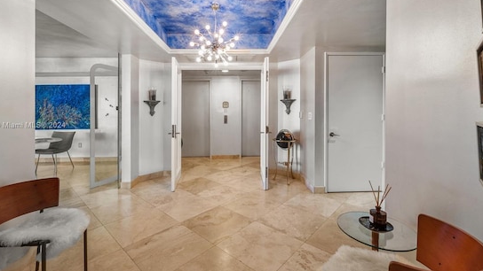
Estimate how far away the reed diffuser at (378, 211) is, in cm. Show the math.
Edges: (387, 184), (382, 230)
True span ≈ 30.8 cm
Apparent span = √((387 - 382)² + (230 - 184)²) = 46 px
Focal length ≈ 210 px
Depth = focal length × true span / apparent span = 210 × 30.8 / 46 = 140.6 cm
